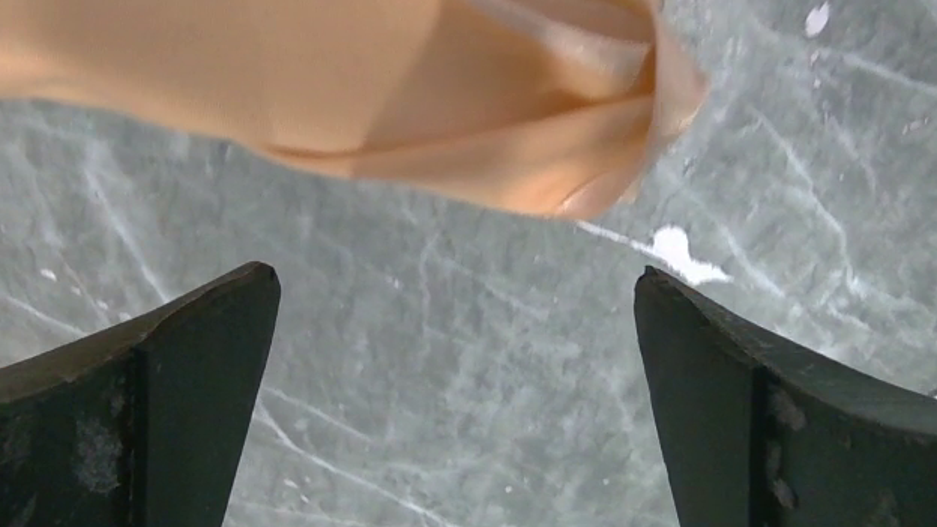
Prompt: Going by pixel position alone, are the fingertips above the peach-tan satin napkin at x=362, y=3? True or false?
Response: False

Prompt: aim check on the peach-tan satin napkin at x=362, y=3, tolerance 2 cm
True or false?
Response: False

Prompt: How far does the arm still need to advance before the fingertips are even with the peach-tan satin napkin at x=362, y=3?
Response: 6.0 cm

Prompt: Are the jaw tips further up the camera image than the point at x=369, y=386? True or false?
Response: True

